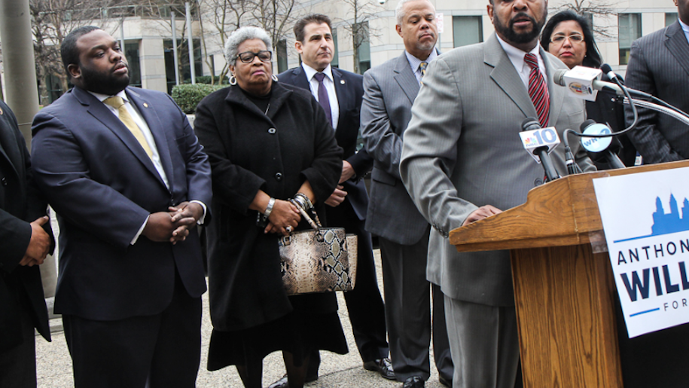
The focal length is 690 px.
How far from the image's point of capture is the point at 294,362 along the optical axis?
3.85 metres

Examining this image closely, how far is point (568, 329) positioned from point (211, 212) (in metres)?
2.19

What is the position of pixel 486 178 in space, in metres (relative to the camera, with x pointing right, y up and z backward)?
(0.54, 0.06, -2.66)

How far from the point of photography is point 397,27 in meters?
4.74

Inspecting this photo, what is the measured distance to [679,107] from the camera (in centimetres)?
404

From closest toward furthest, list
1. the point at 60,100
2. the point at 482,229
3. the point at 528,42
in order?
the point at 482,229
the point at 528,42
the point at 60,100

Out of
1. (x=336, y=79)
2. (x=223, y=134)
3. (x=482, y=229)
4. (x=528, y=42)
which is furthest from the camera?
(x=336, y=79)

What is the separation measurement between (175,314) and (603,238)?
2.18 metres

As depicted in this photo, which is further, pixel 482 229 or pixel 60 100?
pixel 60 100

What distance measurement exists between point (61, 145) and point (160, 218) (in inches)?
21.2

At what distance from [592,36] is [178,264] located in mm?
2957

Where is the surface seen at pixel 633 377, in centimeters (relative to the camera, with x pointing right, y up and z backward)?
(88, -56, -211)

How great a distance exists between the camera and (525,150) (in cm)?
262

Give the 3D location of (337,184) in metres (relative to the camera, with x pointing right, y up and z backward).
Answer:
(-0.04, 0.06, -4.20)

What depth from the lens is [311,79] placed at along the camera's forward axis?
478 cm

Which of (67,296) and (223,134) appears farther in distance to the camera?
(223,134)

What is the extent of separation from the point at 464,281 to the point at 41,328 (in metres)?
1.87

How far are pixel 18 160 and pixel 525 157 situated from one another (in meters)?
2.19

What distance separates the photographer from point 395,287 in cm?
437

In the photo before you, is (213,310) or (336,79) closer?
(213,310)

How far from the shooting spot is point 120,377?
10.3 ft

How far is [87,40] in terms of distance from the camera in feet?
10.5

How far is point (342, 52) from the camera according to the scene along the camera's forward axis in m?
27.6
